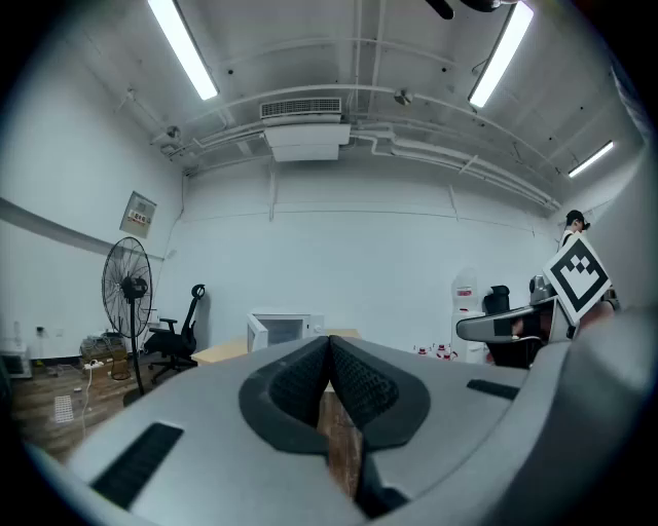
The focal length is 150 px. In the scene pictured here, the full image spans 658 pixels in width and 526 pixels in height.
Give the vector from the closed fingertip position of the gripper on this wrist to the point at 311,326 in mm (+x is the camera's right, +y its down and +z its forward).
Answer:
(-116, 361, 820)

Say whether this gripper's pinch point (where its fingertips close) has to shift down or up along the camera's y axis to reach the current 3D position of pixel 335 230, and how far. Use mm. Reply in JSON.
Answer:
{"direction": "up", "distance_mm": 444}

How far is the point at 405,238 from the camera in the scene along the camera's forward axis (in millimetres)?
1975

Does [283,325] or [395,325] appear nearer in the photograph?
[283,325]

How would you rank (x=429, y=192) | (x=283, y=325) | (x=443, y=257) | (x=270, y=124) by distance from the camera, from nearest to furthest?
(x=283, y=325), (x=270, y=124), (x=443, y=257), (x=429, y=192)

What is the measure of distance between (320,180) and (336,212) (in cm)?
61.0

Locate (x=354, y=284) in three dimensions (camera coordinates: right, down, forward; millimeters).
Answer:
(315, 289, 1863)

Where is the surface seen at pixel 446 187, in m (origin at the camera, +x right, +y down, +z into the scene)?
(2.046, -1.264, 2.165)

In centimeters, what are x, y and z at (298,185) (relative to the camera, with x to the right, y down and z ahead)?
(-44.4, -112.8, 218.3)

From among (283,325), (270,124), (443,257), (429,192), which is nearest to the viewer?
(283,325)

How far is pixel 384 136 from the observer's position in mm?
1650

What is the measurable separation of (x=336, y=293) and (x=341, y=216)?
1.023m

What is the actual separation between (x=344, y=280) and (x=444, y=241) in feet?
5.206

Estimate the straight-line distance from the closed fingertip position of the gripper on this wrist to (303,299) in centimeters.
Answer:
179.7

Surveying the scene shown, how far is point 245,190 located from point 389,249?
2334mm

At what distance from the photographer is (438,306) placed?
5.819 feet

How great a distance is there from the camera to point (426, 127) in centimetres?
171.3

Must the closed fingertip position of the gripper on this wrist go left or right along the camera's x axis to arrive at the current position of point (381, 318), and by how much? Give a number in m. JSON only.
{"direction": "right", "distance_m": 0.642}

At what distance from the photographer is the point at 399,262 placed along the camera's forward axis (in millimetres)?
1909

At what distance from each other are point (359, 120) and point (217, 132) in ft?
6.781

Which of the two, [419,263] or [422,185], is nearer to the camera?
[419,263]

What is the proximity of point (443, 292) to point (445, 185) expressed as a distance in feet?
6.039

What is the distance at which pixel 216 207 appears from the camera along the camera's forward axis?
7.022 feet

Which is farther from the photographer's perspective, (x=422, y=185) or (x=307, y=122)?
(x=422, y=185)

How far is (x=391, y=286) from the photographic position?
1.849m

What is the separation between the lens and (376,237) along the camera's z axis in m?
1.984

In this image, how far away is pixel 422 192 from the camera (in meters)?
2.136
